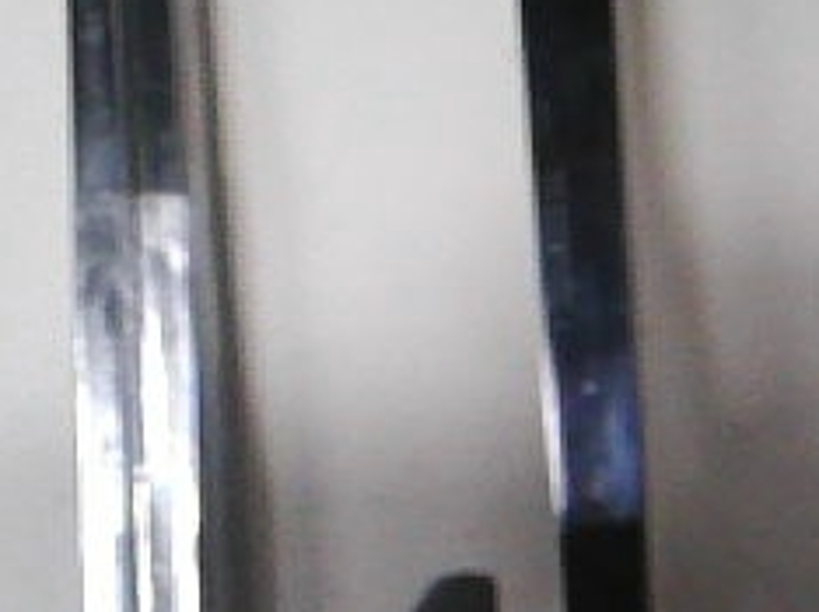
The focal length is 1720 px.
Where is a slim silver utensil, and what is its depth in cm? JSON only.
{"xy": [148, 477], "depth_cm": 13.8}
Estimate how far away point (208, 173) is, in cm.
13.6
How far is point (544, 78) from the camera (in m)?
0.131
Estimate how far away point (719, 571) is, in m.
0.134
